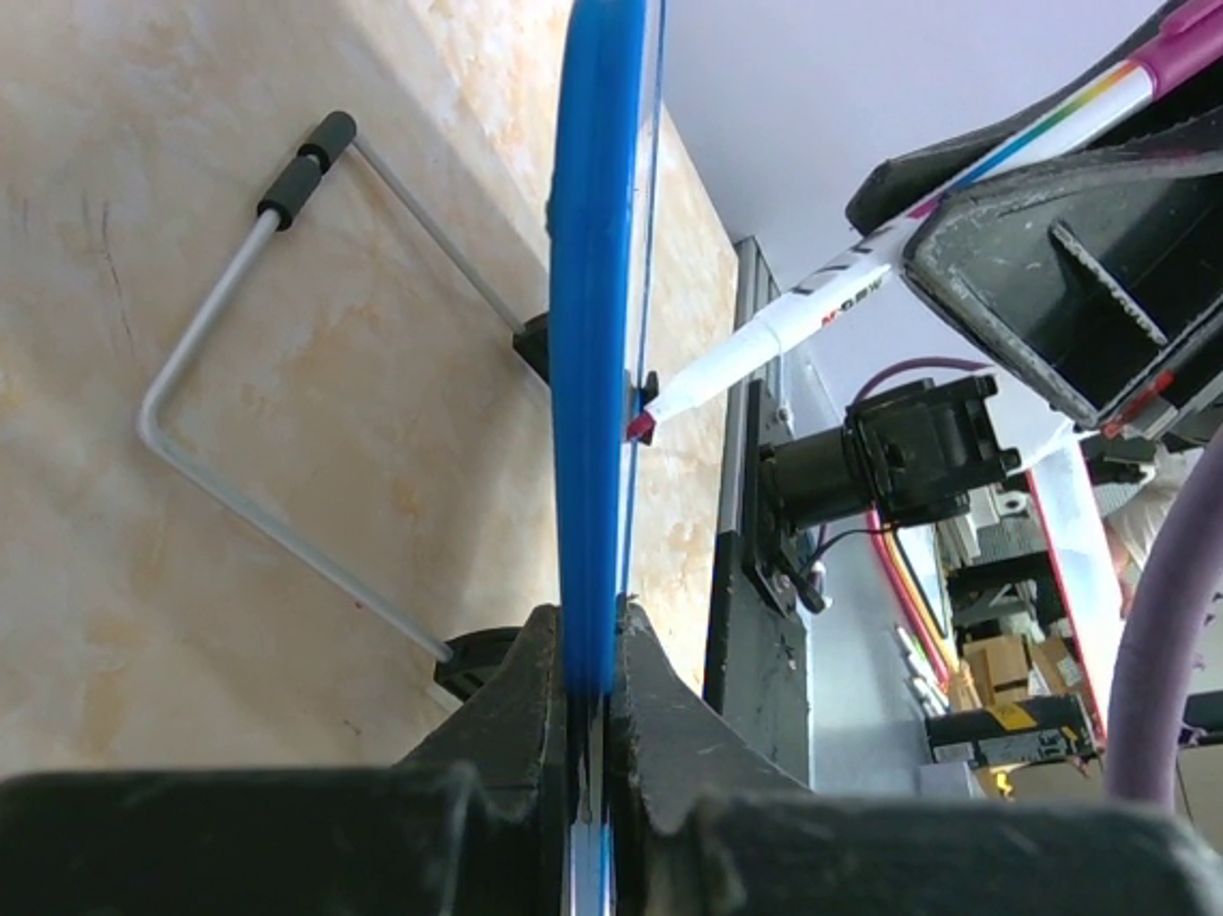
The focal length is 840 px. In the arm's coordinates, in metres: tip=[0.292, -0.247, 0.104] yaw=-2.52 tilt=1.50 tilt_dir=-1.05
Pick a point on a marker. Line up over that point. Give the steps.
Marker: at (792, 327)
Going straight down, the gripper lands at: (258, 720)
Gap right in the picture ~ 0.010 m
Gap up in the picture ~ 0.059 m
Picture right, in the arm's axes = (cos(yaw), sin(yaw)) = (cos(-2.52), sin(-2.52)) = (-0.813, -0.582)
Picture up, in the arm's axes = (-sin(yaw), cos(yaw)) = (0.582, -0.813)
Move = gap right * picture right + gap up * picture up = 0.010 * (-0.813, -0.582) + 0.059 * (0.582, -0.813) = (0.026, -0.054) m
Target = tip + move = (0.292, -0.247) + (0.026, -0.054) = (0.318, -0.301) m
Distance to move = sqrt(0.026**2 + (-0.054)**2) = 0.060 m
Already lined up (within 0.02 m)? 0.060 >= 0.02, so no
